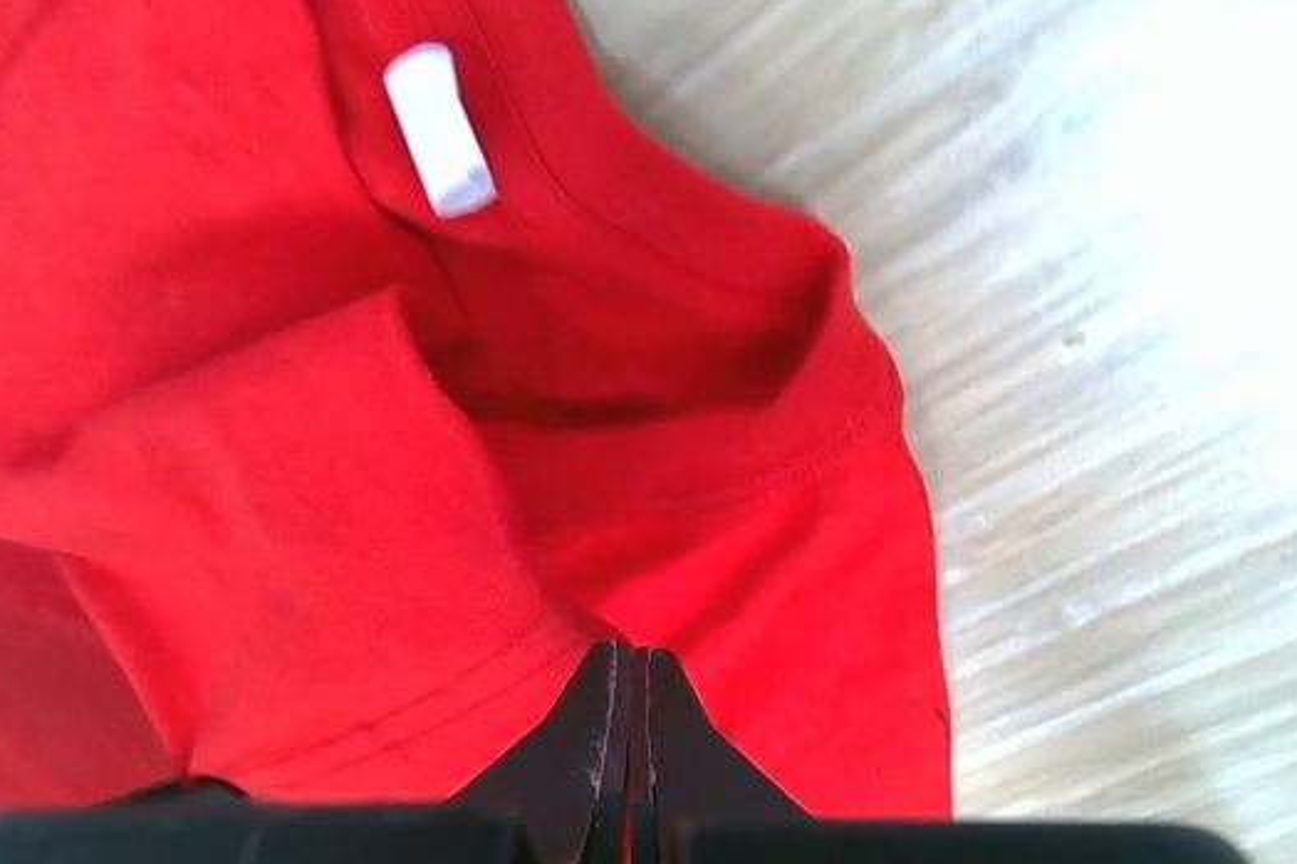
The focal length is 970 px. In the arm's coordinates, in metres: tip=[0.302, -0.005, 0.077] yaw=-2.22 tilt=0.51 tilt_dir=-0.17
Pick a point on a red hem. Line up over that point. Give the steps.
Red hem: at (431, 721)
Where the gripper would land: (701, 534)
Offset right in the picture ≈ -0.053 m
Offset up in the picture ≈ -0.040 m
Picture right, in the arm's axes = (cos(yaw), sin(yaw)) = (cos(-2.22), sin(-2.22)) = (-0.605, -0.797)
Picture up, in the arm's axes = (-sin(yaw), cos(yaw)) = (0.797, -0.605)
Move = offset right × picture right + offset up × picture up = -0.053 × (-0.605, -0.797) + (-0.040) × (0.797, -0.605) = (0.000, 0.066) m
Goal = tip + move = (0.302, -0.005) + (0.000, 0.066) = (0.302, 0.061) m
Length of the move = √(0.000² + 0.066²) = 0.066 m
Lined up to begin with (within 0.02 m)? 0.066 ≥ 0.02, so no
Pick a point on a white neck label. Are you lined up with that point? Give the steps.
White neck label: at (439, 129)
Where the gripper would land: (701, 534)
Offset right in the picture ≈ -0.048 m
Offset up in the picture ≈ 0.075 m
Picture right, in the arm's axes = (cos(yaw), sin(yaw)) = (cos(-2.22), sin(-2.22)) = (-0.605, -0.797)
Picture up, in the arm's axes = (-sin(yaw), cos(yaw)) = (0.797, -0.605)
Move = offset right × picture right + offset up × picture up = -0.048 × (-0.605, -0.797) + 0.075 × (0.797, -0.605) = (0.089, -0.007) m
Goal = tip + move = (0.302, -0.005) + (0.089, -0.007) = (0.391, -0.012) m
Length of the move = √(0.089² + (-0.007)²) = 0.089 m
Lined up (within 0.02 m)? 0.089 ≥ 0.02, so no
